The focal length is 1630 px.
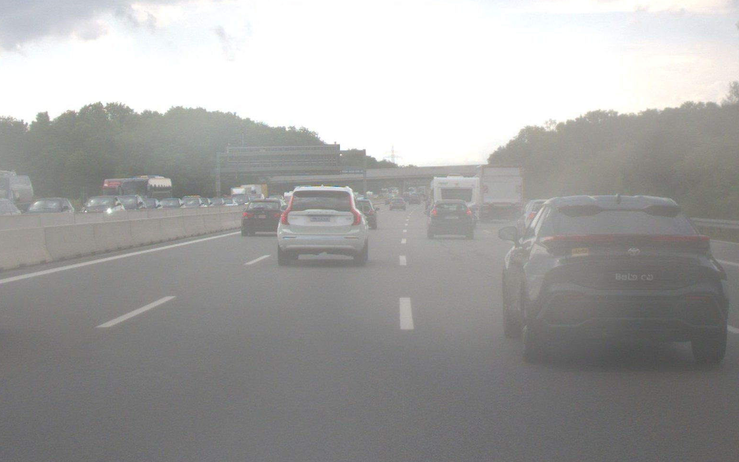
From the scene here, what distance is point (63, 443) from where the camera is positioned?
1022 cm

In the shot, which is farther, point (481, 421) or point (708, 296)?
point (708, 296)

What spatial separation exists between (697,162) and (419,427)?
3.42 metres

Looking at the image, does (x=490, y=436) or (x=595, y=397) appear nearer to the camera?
(x=490, y=436)

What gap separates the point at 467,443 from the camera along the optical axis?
1045 cm

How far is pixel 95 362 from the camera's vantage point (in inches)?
595

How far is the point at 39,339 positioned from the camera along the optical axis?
1762cm

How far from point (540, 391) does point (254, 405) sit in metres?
2.38

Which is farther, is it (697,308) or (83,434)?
(697,308)

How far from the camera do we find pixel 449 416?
1156 cm

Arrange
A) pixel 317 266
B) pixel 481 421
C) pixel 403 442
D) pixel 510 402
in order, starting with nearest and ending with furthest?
pixel 403 442 < pixel 481 421 < pixel 510 402 < pixel 317 266

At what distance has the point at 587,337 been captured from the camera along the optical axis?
1304 cm

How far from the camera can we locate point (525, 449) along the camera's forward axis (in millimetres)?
10174

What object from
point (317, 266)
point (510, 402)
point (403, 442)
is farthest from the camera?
point (317, 266)

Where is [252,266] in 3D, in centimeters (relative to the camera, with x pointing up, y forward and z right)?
(-72, 3393, -242)

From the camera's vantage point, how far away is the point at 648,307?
514 inches

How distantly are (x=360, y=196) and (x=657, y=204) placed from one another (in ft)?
69.0

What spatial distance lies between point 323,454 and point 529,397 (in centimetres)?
335

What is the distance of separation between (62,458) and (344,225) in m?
24.4

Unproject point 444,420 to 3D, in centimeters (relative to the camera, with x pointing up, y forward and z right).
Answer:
(-131, 1141, 52)

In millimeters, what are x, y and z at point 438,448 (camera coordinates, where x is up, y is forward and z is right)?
(-1338, 10152, 425)

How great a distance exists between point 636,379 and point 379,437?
10.8 feet

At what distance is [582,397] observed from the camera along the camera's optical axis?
502 inches
